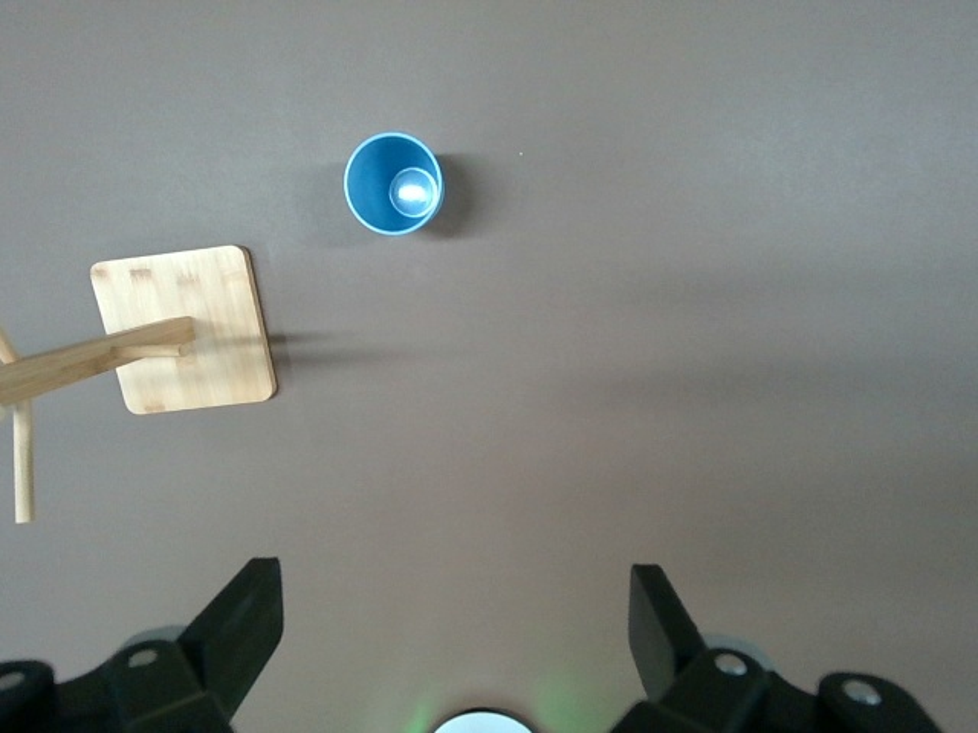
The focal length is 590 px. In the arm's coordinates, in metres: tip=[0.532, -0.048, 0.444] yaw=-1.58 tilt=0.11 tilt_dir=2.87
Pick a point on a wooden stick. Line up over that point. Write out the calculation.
Wooden stick: pixel (28, 377)
Going straight down, the gripper lands at: (496, 347)
Error right in the picture ≈ -0.301 m
Error up in the picture ≈ 0.020 m, after correcting for the viewing angle (in raw pixels, the point is below the landing spot)
Picture right, in the arm's axes = (cos(yaw), sin(yaw)) = (cos(-1.58), sin(-1.58)) = (-0.009, -1.000)
Picture up, in the arm's axes = (-sin(yaw), cos(yaw)) = (1.000, -0.009)
Move = error right * picture right + error up * picture up = -0.301 * (-0.009, -1.000) + 0.020 * (1.000, -0.009) = (0.023, 0.301) m
New position = tip + move = (0.532, -0.048) + (0.023, 0.301) = (0.555, 0.253) m
Distance to move = sqrt(0.023^2 + 0.301^2) = 0.302 m
Lined up to begin with (within 0.02 m)? 0.302 >= 0.02, so no
